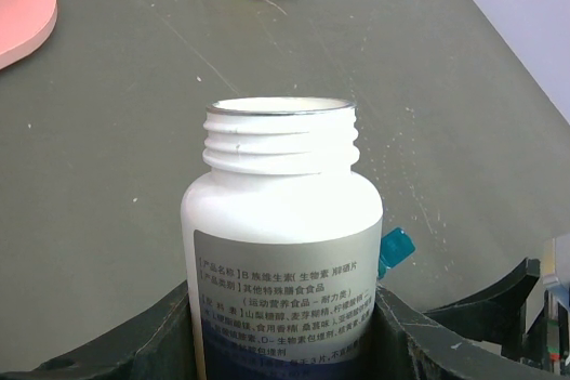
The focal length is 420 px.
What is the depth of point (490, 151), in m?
0.58
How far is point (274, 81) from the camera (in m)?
0.48
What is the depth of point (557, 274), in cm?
25.2
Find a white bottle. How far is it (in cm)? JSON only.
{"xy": [280, 223], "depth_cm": 8.7}
